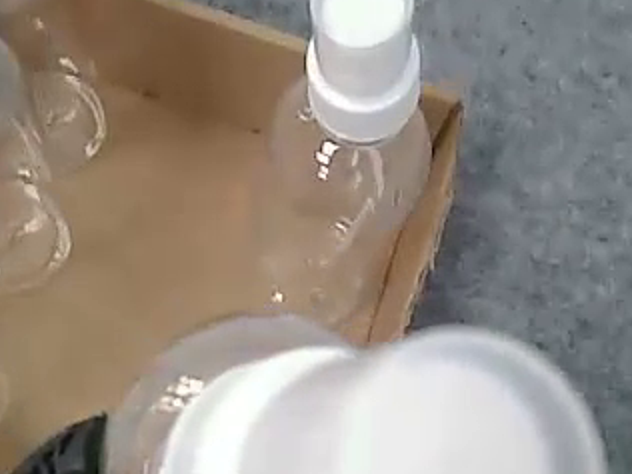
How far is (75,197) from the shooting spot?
0.296 metres

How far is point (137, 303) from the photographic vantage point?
0.285 m

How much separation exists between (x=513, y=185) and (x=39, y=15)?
0.540 ft

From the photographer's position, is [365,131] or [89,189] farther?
[89,189]

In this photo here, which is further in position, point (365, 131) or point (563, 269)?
point (563, 269)

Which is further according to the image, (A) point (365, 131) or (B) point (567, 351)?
(B) point (567, 351)

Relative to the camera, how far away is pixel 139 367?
277 mm

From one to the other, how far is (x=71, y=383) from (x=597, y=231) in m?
0.182

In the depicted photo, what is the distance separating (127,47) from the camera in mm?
294

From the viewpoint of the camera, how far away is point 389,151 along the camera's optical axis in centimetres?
22.1

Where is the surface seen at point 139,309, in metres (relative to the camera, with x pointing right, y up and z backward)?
(-0.056, -0.023, -0.284)

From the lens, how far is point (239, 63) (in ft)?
0.938

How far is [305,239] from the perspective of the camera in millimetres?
256

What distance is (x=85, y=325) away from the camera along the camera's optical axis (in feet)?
0.919

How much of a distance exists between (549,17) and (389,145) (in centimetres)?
16.1

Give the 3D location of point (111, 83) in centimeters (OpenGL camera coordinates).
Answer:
(-7.1, 5.3, -31.4)

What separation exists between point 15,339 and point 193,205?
7.2 cm

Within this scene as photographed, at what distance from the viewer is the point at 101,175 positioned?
0.987ft

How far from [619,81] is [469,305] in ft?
0.354

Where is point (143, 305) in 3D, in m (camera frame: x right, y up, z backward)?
(-0.055, -0.022, -0.285)

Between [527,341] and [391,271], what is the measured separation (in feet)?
0.168
